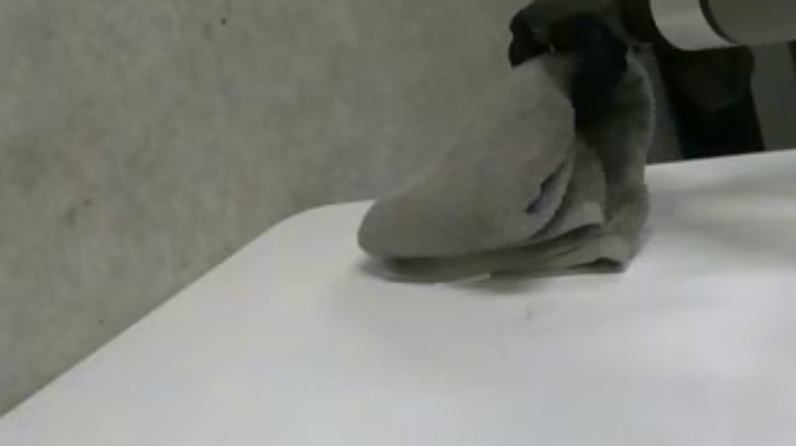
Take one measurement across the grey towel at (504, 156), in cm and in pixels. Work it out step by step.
Real size ≈ 12.4 cm
Edge pixels: (500, 89), (513, 273)
Apparent size = √((513 − 500)² + (273 − 89)²) = 184 px
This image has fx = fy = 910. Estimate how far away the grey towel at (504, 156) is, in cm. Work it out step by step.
Distance from the camera = focal length × real size / apparent size = 910 × 12.4 / 184 = 61.3 cm
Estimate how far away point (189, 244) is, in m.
0.825
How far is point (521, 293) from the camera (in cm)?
59.5
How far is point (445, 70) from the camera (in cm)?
124.1
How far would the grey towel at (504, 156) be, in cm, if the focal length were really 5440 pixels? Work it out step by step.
Distance from the camera = focal length × real size / apparent size = 5440 × 12.4 / 184 = 366.6 cm
